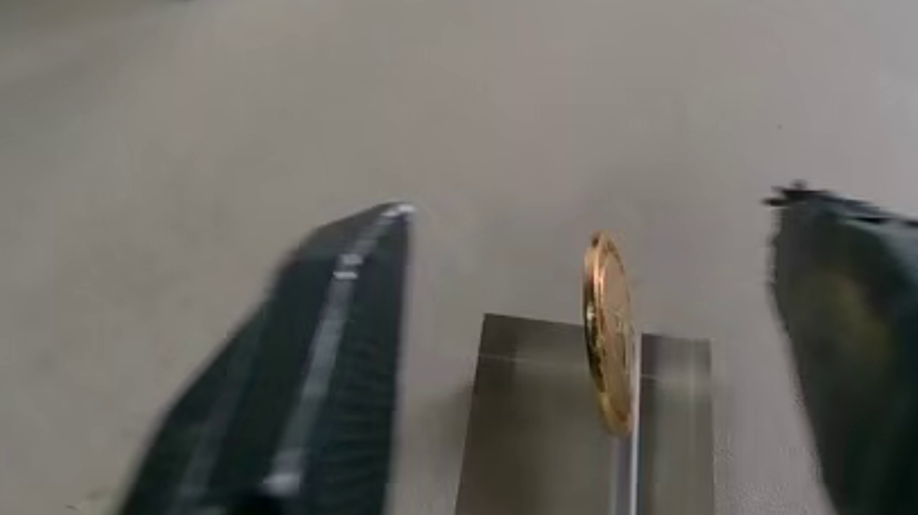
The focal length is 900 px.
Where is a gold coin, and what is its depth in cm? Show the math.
Location: (604, 275)
Edge pixels: (601, 232), (616, 433)
Apparent size = √((616 - 601)² + (433 - 232)²) = 202 px
Real size ≈ 2.4 cm
Distance = focal length × real size / apparent size = 900 × 2.4 / 202 = 10.7 cm
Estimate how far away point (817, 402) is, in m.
0.09
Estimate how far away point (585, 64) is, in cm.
16.5
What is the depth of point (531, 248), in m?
0.14
